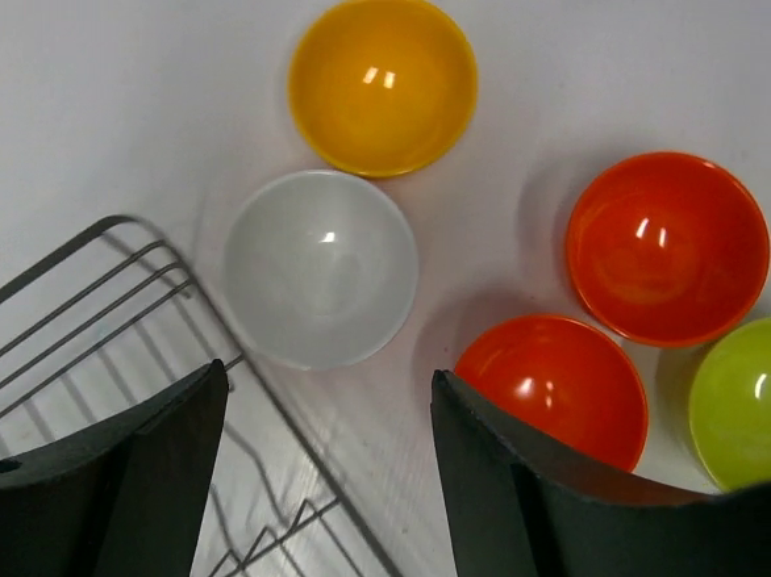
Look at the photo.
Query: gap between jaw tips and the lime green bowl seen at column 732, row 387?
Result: 28.8 centimeters
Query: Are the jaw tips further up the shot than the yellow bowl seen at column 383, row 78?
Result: no
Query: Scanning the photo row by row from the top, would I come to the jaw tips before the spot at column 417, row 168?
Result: no
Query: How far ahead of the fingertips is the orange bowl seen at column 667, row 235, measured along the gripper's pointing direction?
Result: 16.4 centimeters
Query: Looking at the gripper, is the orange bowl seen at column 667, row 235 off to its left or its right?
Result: right
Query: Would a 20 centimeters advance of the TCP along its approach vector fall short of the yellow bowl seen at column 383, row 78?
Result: yes
